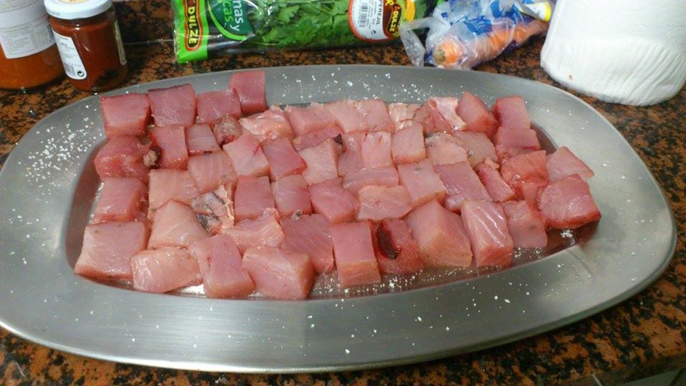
(1) Does the spot at pixel column 585, row 277 sit beyond the 87cm mark from the camera? Return JSON.
Solution: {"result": false}
(2) Find the distance between the pink raw fish chunk near column 110, row 249 and the camera. Answer in cm. Return JSON.
Solution: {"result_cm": 53.2}
(3) How much distance lies between the paper label on jar near column 70, row 58 and the pink raw fish chunk near column 110, row 249, point to point in cm? Return JSON.
Solution: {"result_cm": 20.6}
(4) What's the z-distance of the paper label on jar near column 70, row 58 from the camera in cm? Return JSON.
Solution: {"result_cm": 63.5}
(5) Camera distance of the spot at pixel column 201, row 271 in cm? Return JSON.
Solution: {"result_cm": 52.8}
(6) how far away is the spot at pixel column 425, row 53 from the camera in this shot
Answer in cm. Return JSON.
Solution: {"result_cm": 73.6}
(7) What's the distance from my viewpoint to the spot at pixel column 546, row 180 in cm? Return JSON.
Solution: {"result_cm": 59.4}
(8) Can you measure the spot at pixel column 546, row 180 to the spot at pixel column 585, row 277 in cm? Return JSON.
Solution: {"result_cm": 10.0}
